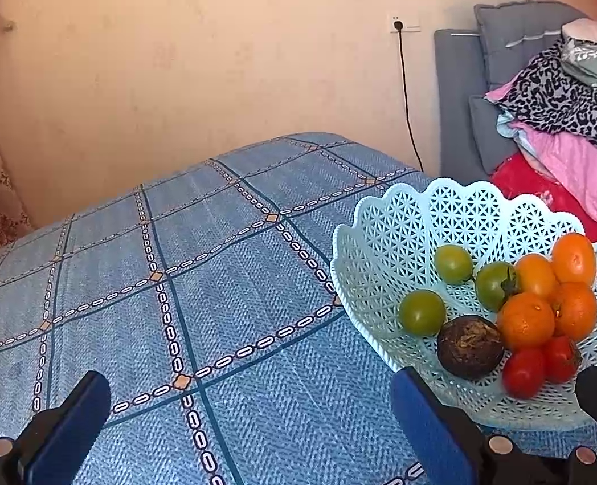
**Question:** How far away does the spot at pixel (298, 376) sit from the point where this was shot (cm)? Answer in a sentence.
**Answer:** In this image, the depth of the spot at pixel (298, 376) is roughly 20.6 centimetres.

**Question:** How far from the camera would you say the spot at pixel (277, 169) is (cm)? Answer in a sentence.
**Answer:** The spot at pixel (277, 169) appears at a camera distance of 45.6 centimetres.

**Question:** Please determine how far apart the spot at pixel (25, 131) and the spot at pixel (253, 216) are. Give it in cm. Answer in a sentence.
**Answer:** The 3D distance between the spot at pixel (25, 131) and the spot at pixel (253, 216) comes to 100.0 centimetres.

